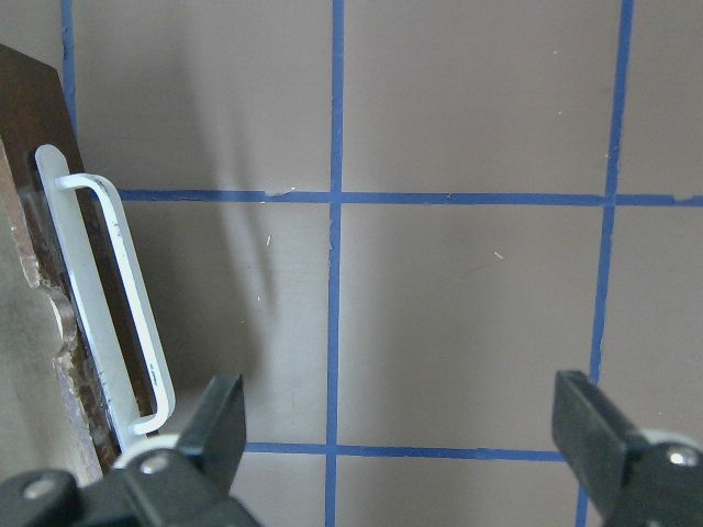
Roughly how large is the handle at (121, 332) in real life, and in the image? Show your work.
Real span ≈ 16.5 cm
Opposite edges: (76, 173), (149, 431)
Apparent span = √((149 − 76)² + (431 − 173)²) = 268 px
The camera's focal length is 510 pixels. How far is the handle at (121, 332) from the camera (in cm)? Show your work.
Distance from the camera = focal length × real span ÷ apparent span = 510 × 16.5 ÷ 268 = 31.4 cm
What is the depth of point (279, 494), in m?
0.493
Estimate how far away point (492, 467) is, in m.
0.481
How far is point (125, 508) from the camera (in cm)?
9.0
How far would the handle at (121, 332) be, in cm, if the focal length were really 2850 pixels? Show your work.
Distance from the camera = focal length × real span ÷ apparent span = 2850 × 16.5 ÷ 268 = 175.5 cm
